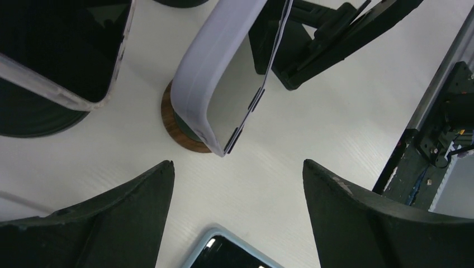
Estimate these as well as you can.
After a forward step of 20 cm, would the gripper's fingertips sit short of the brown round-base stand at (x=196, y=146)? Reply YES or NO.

NO

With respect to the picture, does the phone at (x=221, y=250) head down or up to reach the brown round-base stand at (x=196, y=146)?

up

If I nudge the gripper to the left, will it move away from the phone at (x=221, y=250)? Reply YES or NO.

NO

